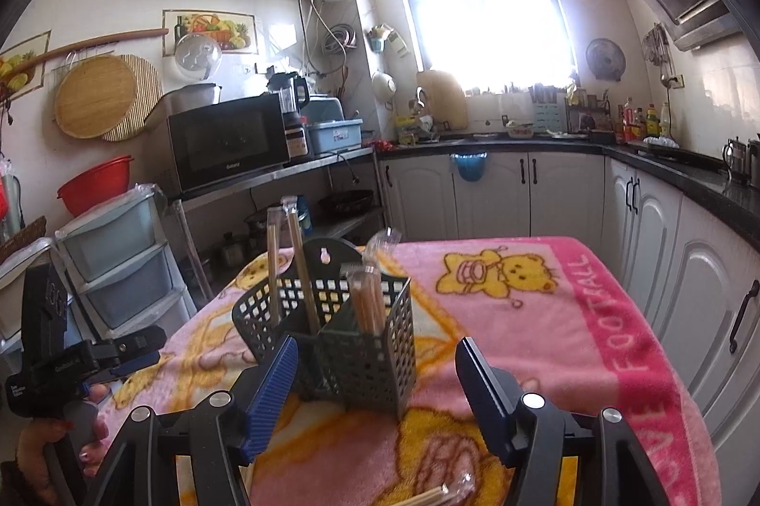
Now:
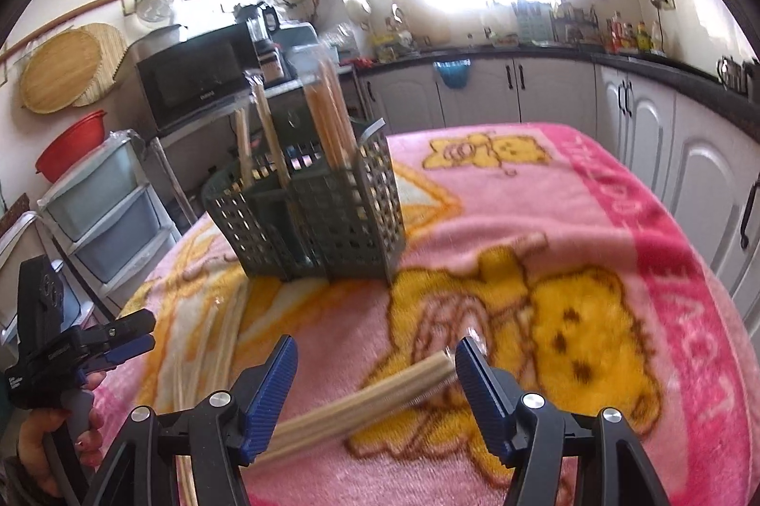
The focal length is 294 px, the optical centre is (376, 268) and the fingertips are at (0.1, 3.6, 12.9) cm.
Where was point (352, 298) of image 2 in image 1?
[365, 429]
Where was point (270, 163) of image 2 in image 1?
[298, 289]
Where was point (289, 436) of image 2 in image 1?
out of view
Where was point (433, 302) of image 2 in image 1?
[435, 441]
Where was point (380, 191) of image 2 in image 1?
[398, 336]
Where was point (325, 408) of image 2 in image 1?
out of view
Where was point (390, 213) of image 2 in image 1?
[405, 354]
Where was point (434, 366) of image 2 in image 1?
[431, 497]
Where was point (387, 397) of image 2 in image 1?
out of view
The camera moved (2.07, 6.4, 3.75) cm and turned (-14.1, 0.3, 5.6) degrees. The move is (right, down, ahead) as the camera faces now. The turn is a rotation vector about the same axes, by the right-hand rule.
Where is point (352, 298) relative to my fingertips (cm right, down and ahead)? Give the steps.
Match in image 1: (365, 429)
Lens distortion: too large to triangulate
Depth by eye ≈ 24.8 cm
Right of the camera = (x − centre x) × depth ÷ focal length = (352 − 376) × 24.8 ÷ 294 = -2.0 cm
Down from the camera = (y − centre y) × depth ÷ focal length = (298 − 268) × 24.8 ÷ 294 = 2.5 cm
Offset = (right, down, depth) − fingertips = (-2.0, 2.5, 24.8) − (0.1, 3.6, 12.9) = (-2.1, -1.1, 11.9) cm
Between the fingers? no
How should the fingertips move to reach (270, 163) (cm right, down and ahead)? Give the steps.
Match in image 1: (298, 289)
Lens distortion: too large to triangulate
Depth by eye ≈ 28.4 cm
Right of the camera ≈ -11.2 cm
Down from the camera ≈ -11.3 cm
Offset = (right, down, depth) − fingertips = (-11.2, -11.3, 28.4) − (0.1, 3.6, 12.9) = (-11.3, -14.9, 15.5) cm
Between the fingers? no
